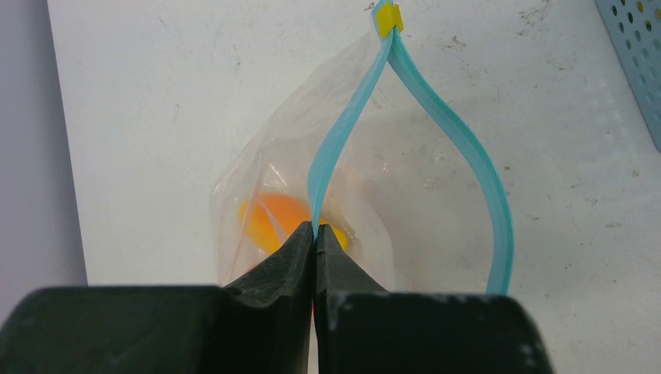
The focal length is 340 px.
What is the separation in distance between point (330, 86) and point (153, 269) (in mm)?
313

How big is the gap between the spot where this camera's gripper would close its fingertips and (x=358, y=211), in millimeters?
196

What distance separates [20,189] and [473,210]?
1.785ft

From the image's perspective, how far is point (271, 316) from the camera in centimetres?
5.2

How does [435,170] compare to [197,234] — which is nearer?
[435,170]

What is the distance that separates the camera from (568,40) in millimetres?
290

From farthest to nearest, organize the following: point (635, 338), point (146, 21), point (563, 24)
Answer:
point (146, 21) > point (563, 24) > point (635, 338)

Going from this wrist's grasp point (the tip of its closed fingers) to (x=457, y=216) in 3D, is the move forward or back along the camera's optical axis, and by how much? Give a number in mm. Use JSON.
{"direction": "forward", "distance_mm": 164}

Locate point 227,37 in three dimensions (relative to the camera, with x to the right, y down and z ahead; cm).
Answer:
(-12.1, -18.4, 40.0)

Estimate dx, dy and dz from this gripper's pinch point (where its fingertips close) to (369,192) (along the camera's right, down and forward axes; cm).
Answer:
(4.7, -1.6, 19.1)

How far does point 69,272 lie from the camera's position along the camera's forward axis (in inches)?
18.04

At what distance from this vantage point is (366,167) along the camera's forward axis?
342 millimetres

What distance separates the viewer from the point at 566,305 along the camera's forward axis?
283mm

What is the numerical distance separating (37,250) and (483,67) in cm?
56.6

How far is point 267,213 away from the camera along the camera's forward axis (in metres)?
0.327

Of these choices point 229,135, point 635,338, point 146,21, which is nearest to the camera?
point 635,338

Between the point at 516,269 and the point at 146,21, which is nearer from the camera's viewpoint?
the point at 516,269

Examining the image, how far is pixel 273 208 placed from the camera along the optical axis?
0.331 meters

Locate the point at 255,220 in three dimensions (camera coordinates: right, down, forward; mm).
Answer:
(-71, 29, 329)

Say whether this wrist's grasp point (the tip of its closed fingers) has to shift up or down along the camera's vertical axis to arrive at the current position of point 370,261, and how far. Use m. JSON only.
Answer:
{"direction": "down", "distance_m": 0.053}

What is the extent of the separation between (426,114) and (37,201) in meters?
0.505

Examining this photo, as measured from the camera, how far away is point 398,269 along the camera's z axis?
0.328m

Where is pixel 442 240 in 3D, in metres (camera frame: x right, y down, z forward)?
(0.107, 0.046, 0.316)

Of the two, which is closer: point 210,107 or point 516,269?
point 516,269

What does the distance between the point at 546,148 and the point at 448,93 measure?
98 millimetres

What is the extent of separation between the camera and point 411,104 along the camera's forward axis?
331 millimetres

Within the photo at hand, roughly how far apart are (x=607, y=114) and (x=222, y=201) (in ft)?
1.258
